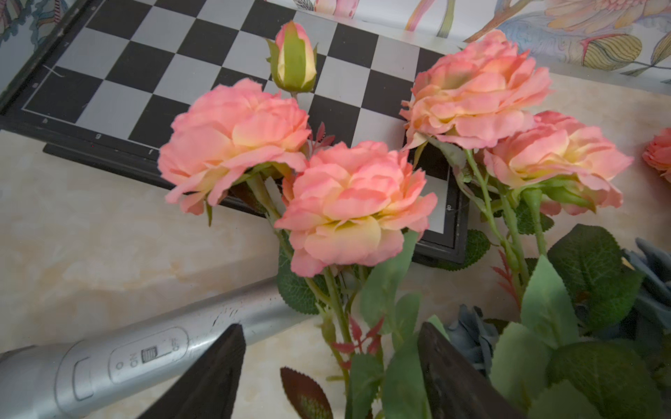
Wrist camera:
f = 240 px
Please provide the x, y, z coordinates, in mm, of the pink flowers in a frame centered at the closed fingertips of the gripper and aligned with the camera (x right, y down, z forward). [8, -49, -3]
